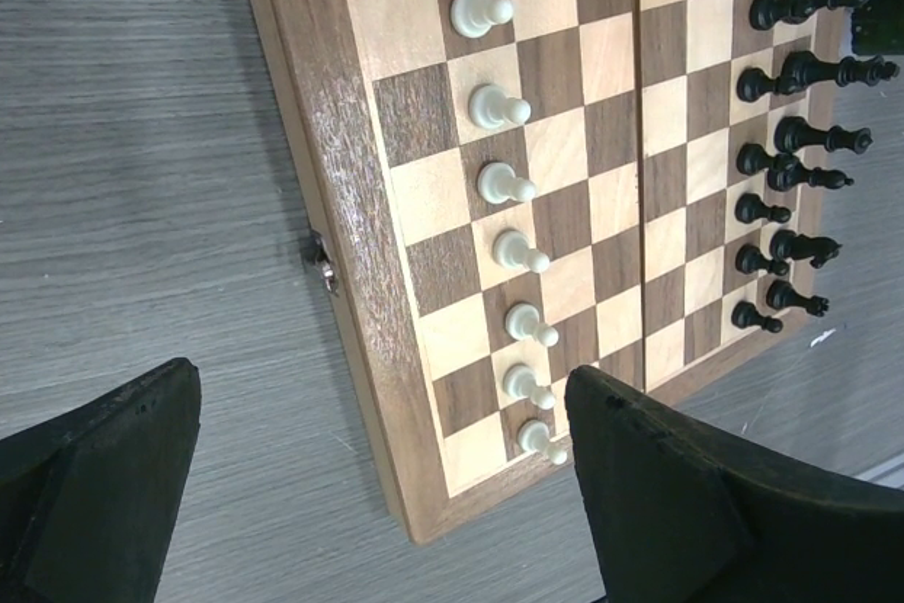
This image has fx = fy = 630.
**Question:** In the approach direction, what's the distance between the fingertips and the board seen at column 375, row 70?
**Answer:** Around 11.1 centimetres

**Question:** Say how far the tool tip is from the cream-white pawn seen at column 496, row 109.
**Answer:** Around 11.7 centimetres

**Question:** Advance the TCP 20 centimetres along its approach direction: would it remain short of the white pawn seen at column 516, row 256?
**Answer:** No

**Question:** Say whether the arm needs to shift left or right to align with the white pawn seen at column 516, row 256.
**Answer:** Right

**Question:** Is the arm lined up on the board seen at column 375, row 70, give or take 3 centimetres?
**Answer:** Yes

